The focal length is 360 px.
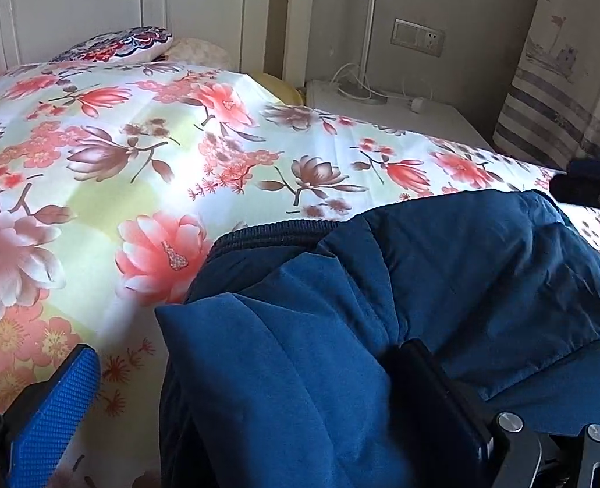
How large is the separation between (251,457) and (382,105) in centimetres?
97.1

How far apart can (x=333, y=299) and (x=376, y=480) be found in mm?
57

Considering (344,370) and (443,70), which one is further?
(443,70)

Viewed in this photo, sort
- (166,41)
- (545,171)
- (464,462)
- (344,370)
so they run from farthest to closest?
(166,41) → (545,171) → (344,370) → (464,462)

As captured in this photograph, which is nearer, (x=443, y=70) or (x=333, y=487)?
(x=333, y=487)

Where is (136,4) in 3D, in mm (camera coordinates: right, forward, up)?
(-438, 789, 700)

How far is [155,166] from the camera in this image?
0.24 m

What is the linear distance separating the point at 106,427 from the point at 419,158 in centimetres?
37.8

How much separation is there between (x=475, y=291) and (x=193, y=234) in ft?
0.59

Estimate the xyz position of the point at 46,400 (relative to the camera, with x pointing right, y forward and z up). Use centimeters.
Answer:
(-6.2, 6.7, -4.0)

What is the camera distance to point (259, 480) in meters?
0.07

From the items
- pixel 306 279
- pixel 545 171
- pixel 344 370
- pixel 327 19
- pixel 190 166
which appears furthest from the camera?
pixel 327 19

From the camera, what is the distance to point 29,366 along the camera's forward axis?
12.0 centimetres

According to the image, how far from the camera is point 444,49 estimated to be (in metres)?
0.94

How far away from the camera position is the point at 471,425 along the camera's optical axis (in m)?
0.07

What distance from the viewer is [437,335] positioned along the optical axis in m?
0.12

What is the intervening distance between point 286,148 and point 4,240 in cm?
26.3

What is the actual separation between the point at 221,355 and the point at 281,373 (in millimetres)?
16

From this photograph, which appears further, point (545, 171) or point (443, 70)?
point (443, 70)

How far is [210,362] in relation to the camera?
8.3 cm

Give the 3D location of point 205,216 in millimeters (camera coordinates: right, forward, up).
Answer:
(-67, 252, 20)

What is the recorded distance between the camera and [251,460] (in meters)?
0.07

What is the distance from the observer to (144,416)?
0.474ft
